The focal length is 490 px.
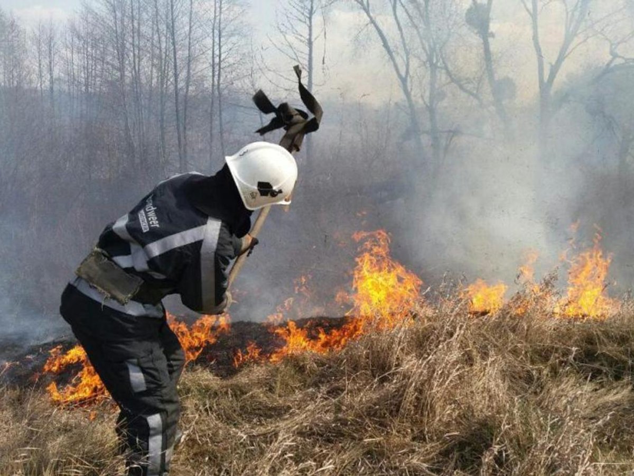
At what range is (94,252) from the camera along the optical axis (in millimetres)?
2729

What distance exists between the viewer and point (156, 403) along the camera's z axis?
2686 millimetres

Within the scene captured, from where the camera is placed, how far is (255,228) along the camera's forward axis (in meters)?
3.46

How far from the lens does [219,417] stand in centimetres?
359

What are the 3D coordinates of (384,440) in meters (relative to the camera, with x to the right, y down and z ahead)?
(0.41, 1.24, 3.03)

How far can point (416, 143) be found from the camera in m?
14.2

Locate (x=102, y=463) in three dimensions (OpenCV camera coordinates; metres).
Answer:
(-1.20, 1.25, 2.75)

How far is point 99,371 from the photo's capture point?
275 centimetres

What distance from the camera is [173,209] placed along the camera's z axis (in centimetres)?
257

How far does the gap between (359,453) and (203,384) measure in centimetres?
151

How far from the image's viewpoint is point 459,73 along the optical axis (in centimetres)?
1394

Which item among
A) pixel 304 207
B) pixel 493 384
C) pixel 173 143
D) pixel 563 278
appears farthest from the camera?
pixel 173 143

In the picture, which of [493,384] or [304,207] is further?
[304,207]

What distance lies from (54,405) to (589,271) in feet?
24.6

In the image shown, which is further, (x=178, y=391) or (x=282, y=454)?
(x=178, y=391)

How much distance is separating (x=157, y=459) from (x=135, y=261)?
108 cm

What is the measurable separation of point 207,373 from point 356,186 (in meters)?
10.1

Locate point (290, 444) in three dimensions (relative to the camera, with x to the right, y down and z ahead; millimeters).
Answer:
(-160, 1240, 2965)

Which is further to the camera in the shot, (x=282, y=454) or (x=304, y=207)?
(x=304, y=207)

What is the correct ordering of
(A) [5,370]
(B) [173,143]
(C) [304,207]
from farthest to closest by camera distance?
1. (B) [173,143]
2. (C) [304,207]
3. (A) [5,370]

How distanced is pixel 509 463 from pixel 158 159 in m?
14.1

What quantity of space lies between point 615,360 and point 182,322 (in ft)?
14.5

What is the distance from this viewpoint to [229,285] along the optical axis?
112 inches
